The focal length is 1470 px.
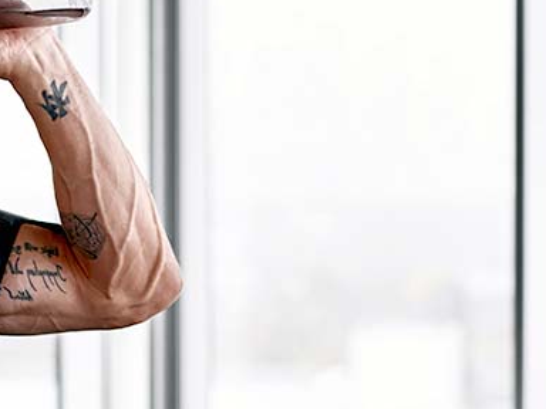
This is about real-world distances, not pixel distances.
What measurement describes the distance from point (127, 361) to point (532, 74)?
4.08 ft

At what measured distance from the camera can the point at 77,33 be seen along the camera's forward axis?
11.1 feet

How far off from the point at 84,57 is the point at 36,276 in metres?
1.85

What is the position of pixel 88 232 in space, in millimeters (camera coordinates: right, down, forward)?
(-196, 29, 1566)

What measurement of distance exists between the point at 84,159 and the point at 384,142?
6744 millimetres

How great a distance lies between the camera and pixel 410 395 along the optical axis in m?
7.32

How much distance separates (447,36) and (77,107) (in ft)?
17.2

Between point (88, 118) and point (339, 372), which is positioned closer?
point (88, 118)

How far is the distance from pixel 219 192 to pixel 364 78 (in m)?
3.53

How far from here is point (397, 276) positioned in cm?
874

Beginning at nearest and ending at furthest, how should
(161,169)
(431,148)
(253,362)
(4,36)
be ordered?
(4,36) < (161,169) < (431,148) < (253,362)

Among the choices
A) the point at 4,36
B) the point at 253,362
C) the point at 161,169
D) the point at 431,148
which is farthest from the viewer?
the point at 253,362

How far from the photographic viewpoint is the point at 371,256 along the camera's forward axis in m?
8.39

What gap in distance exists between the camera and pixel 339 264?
8.50 metres

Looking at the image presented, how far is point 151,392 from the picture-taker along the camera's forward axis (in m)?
3.26

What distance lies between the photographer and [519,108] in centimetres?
254

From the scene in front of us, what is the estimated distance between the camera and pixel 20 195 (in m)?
3.76

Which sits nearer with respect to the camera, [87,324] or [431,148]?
[87,324]

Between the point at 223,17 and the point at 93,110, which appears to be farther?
the point at 223,17

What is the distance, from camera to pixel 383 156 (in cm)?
804

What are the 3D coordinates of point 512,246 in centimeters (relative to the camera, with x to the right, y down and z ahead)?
(40, 7, 256)

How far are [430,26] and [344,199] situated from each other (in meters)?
2.03

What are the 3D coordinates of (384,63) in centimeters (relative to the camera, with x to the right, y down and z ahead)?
(48, -61, 656)
